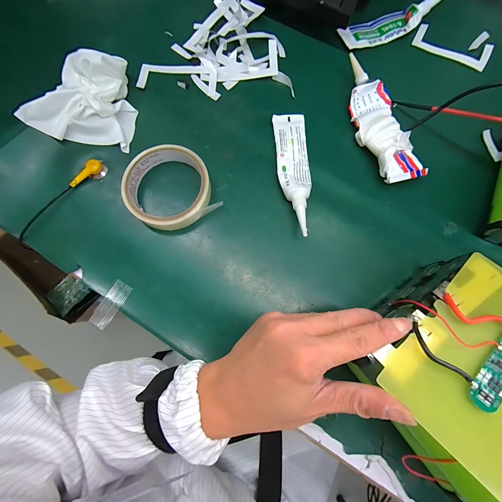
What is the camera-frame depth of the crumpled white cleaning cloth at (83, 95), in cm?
28.4
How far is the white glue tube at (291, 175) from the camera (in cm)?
27.5
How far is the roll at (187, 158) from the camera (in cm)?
26.9
